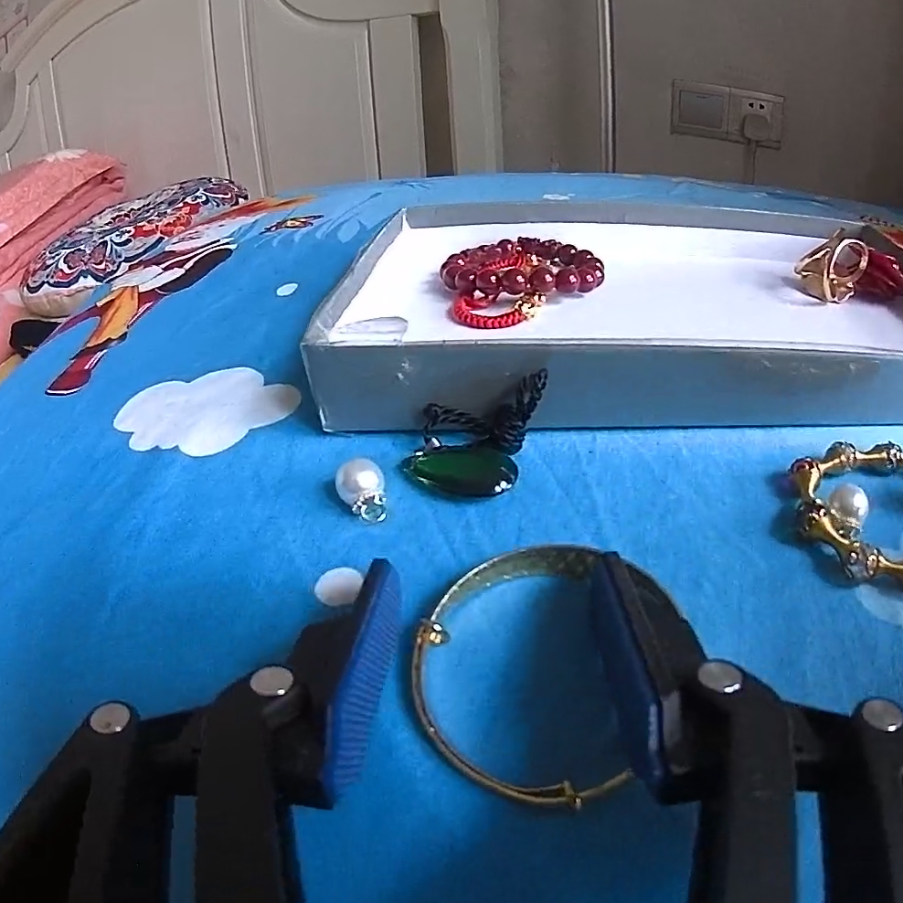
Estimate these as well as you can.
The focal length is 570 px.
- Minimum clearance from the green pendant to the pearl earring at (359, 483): 0.4 inches
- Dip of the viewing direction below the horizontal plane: 39 deg
